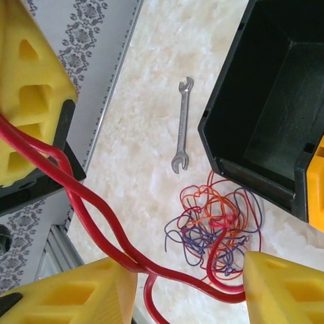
Are my finger tips less than 0.6 m off from the black bin located at [283, 102]? Write 1 for yes and 0 for no.
=> 1
